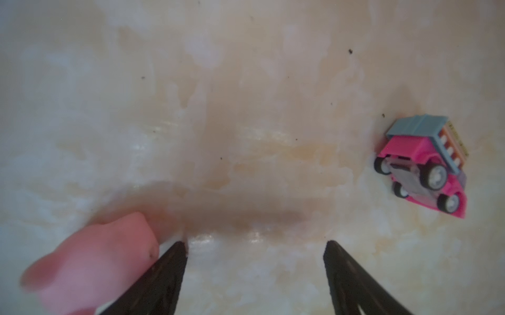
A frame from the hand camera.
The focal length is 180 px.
To point right at the pink truck @ (x=421, y=166), I need to shift 8.6 cm right and 4.0 cm up.
Along where the gripper points, the separation between its tips and the pink truck @ (x=421, y=166) is 1.5 cm.
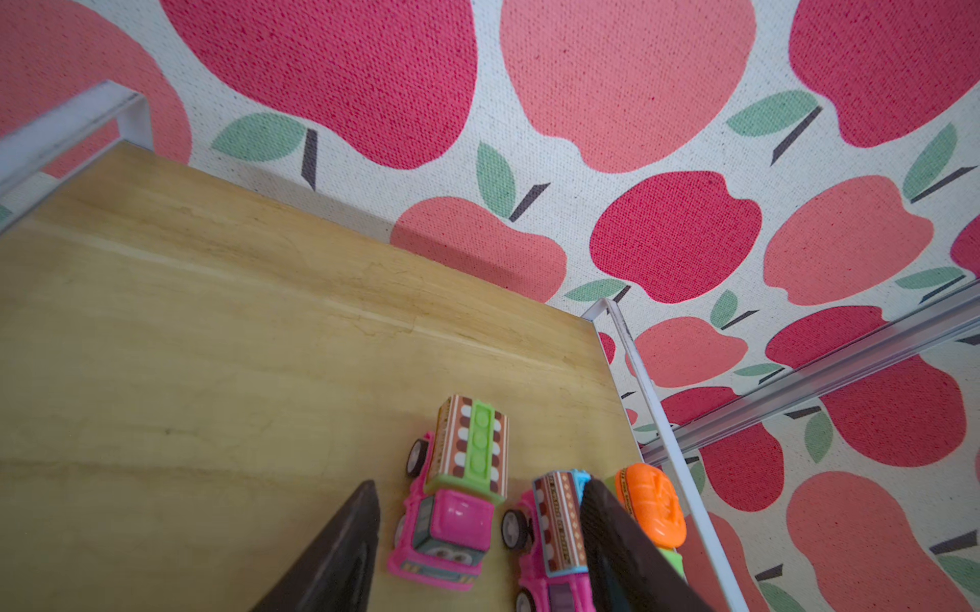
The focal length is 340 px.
To point right at the green-backed pink truck @ (x=450, y=504), I need to shift 0.9 cm left and 1.1 cm down.
Along where the gripper points, the separation between its tips and the green-backed pink truck @ (x=450, y=504) is 0.6 cm.
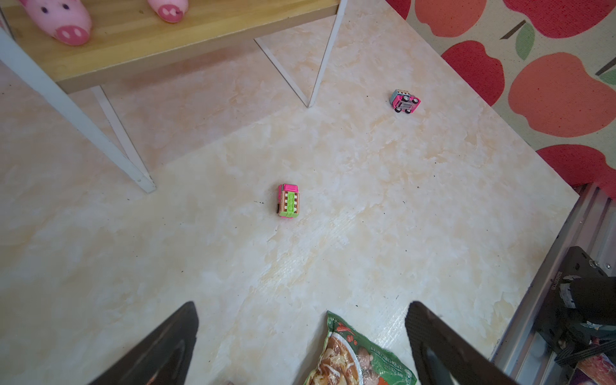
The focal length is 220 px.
To point right at the pink truck @ (x=405, y=101), I need to shift 20.5 cm right and 4.0 cm up.
Along where the gripper points, the separation between its tips and the pink-and-green truck @ (x=288, y=200) is 18.9 cm.
